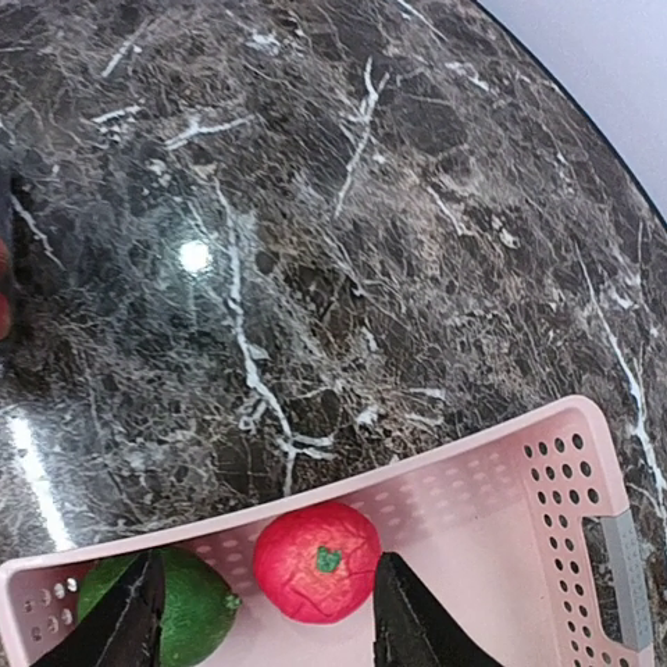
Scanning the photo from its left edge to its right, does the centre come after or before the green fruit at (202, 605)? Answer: After.
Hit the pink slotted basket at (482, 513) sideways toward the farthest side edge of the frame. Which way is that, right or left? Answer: Left.
